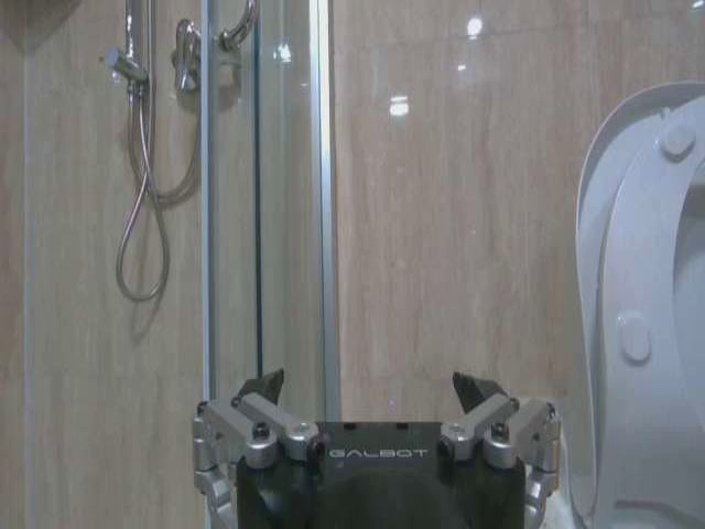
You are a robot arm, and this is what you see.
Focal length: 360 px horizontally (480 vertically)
From the viewpoint of this photo, the spot at pixel 364,36 is 31.6 in away.
From the look of it, the spot at pixel 535,240 is 27.9 in from the camera.
The camera sees the spot at pixel 603,335 at a depth of 15.0 in.
Relative to the camera, the spot at pixel 87,459 sits at a depth of 28.8 in.
The straight-line distance between the spot at pixel 605,72 and the spot at pixel 364,36 is 20.0 in.
Measured from the camera, the spot at pixel 349,411 is 28.2 in away.
Looking through the camera, the spot at pixel 368,385 is about 28.3 in away.
The camera's distance to the spot at pixel 605,72 comes out to 28.6 in.
